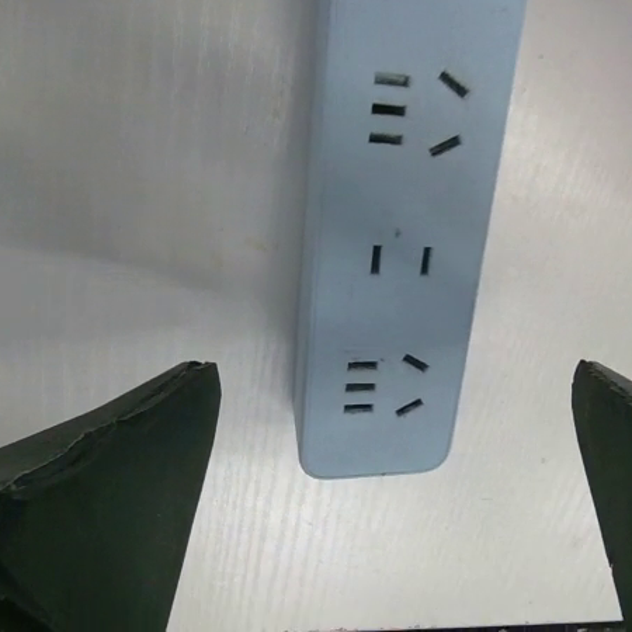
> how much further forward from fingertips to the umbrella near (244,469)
The camera can't see the umbrella from here.
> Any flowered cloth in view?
no
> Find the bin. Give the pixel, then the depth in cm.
The camera can't see the bin from here.
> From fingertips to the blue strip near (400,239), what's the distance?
about 3.4 centimetres
